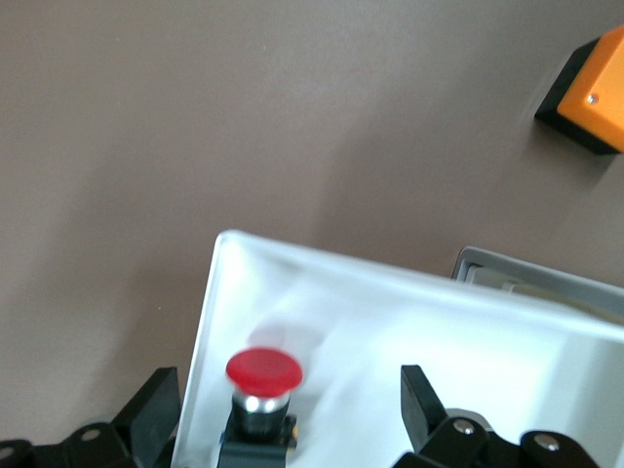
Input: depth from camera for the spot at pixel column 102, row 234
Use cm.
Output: ~35.4cm.
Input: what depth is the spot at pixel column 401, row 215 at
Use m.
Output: ~0.358m.
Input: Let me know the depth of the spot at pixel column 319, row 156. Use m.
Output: ~0.349m.
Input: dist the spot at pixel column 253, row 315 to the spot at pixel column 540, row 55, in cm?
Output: ~34.0cm.
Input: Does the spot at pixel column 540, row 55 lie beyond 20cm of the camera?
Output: Yes.
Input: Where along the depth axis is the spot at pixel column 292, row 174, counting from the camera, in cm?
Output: ~35.0cm.
